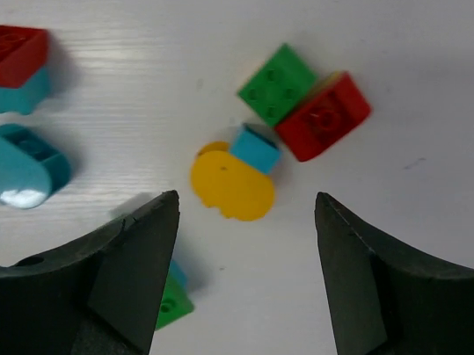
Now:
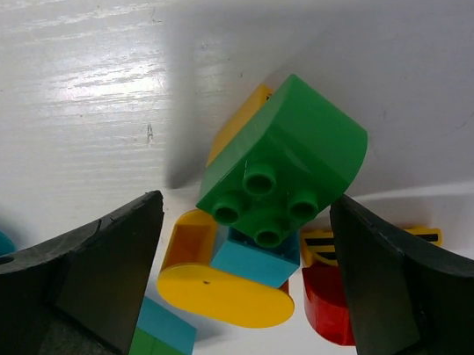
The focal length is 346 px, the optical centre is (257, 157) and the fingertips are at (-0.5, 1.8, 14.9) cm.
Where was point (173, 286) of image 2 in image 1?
[201, 172]
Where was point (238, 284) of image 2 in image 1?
[243, 170]
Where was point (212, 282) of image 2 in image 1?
[227, 168]
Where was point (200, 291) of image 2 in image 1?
[217, 177]
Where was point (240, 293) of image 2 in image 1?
[243, 179]
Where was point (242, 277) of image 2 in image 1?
[247, 164]
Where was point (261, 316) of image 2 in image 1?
[252, 206]
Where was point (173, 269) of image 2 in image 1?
[204, 156]
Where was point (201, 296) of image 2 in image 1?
[217, 183]
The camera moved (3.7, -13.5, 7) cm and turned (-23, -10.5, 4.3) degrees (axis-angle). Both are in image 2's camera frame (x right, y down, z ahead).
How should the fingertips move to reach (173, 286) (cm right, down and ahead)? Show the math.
In image 1: (201, 172)
Lens distortion: small
Without the rotation = (201, 172) rotated by (23, 10.5, -4.3) degrees = (260, 30)
Disparity in y = 30 - 286 = -256 px
Pixels from centre = 30 - 157 = -127 px
Depth = (focal length * move down - pixels from centre * move ahead) / disparity = (346 * (-13.5) - (-127) * 7) / (-256) = (-4671 - (-889)) / (-256) = -3782 / (-256) = 14.8 cm
Right of the camera = (x - centre x) * depth / focal length = (173 - 257) * 14.8 / 346 = -3.6 cm
Down from the camera = (y - centre y) * depth / focal length = (286 - 157) * 14.8 / 346 = 5.5 cm
From the fingertips = (right, down, depth) - fingertips = (-3.6, 5.5, 14.8) - (-0.5, 1.8, 14.9) = (-3.1, 3.7, -0.1) cm
Between the fingers? no
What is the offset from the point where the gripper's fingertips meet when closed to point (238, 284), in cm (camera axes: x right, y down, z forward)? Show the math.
In image 1: (243, 170)
Lens distortion: small
Without the rotation = (243, 170) rotated by (23, 10.5, -4.3) degrees = (304, 23)
Disparity in y = 23 - 284 = -261 px
Pixels from centre = 23 - 157 = -134 px
Depth = (focal length * move down - pixels from centre * move ahead) / disparity = (346 * (-13.5) - (-134) * 7) / (-261) = (-4671 - (-938)) / (-261) = -3733 / (-261) = 14.3 cm
Right of the camera = (x - centre x) * depth / focal length = (238 - 257) * 14.3 / 346 = -0.8 cm
Down from the camera = (y - centre y) * depth / focal length = (284 - 157) * 14.3 / 346 = 5.2 cm
From the fingertips = (right, down, depth) - fingertips = (-0.8, 5.2, 14.3) - (-0.5, 1.8, 14.9) = (-0.3, 3.4, -0.6) cm
Between the fingers? maybe
